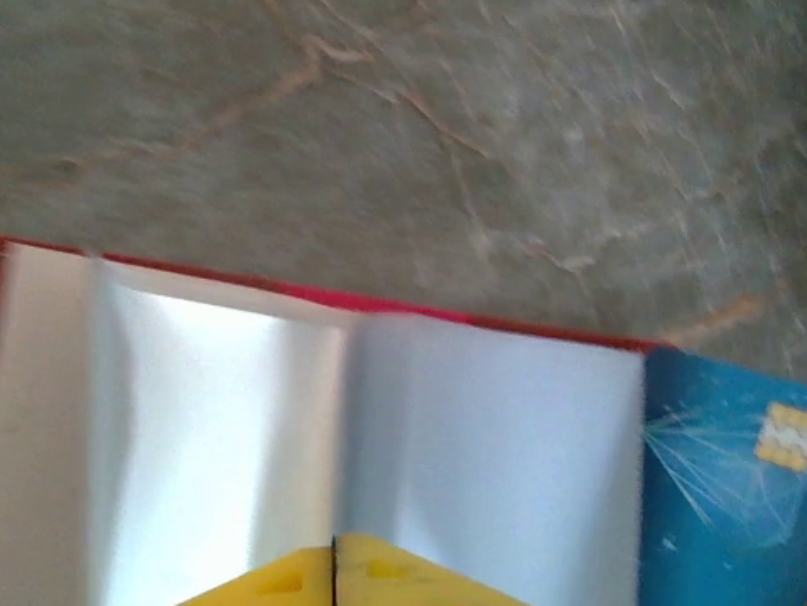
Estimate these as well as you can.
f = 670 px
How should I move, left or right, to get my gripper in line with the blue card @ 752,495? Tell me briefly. Should be right.
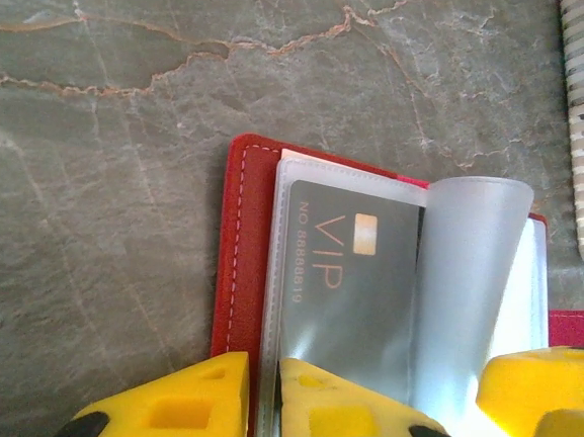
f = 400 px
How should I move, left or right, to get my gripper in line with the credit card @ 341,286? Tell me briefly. Should be right.
